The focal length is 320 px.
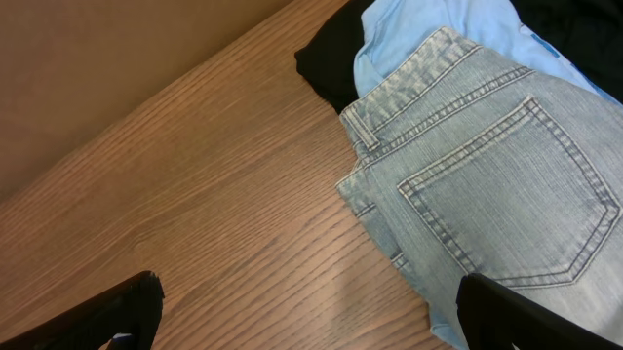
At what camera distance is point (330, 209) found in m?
0.331

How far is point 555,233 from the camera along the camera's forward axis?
0.796ft

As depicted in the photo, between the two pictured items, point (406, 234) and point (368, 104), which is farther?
point (368, 104)

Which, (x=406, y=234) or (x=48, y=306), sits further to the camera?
(x=48, y=306)

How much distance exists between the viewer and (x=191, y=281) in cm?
34.4

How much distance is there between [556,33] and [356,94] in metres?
0.201

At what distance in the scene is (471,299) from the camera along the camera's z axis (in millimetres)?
88

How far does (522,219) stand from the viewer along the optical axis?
249 millimetres

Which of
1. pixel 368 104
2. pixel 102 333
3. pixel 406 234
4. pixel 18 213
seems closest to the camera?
pixel 102 333

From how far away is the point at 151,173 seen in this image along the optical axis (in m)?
0.390

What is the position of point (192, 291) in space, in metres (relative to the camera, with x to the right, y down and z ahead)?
(-0.129, 0.126, 0.341)

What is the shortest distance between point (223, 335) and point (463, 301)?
0.967 ft

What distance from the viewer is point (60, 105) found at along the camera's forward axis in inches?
14.48

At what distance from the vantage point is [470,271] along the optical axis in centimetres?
26.0

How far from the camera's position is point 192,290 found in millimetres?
341

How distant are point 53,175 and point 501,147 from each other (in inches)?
20.99

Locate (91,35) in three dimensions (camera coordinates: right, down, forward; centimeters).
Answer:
(-22.9, -14.5, 32.3)

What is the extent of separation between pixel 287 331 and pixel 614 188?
298 millimetres

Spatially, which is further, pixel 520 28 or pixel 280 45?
pixel 280 45

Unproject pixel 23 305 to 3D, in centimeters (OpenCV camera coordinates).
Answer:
(-35.2, 16.0, 38.2)

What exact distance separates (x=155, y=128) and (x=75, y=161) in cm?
12.5

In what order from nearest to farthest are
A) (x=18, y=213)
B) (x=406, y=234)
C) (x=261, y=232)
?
(x=406, y=234) < (x=261, y=232) < (x=18, y=213)

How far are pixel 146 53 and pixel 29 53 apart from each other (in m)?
0.107
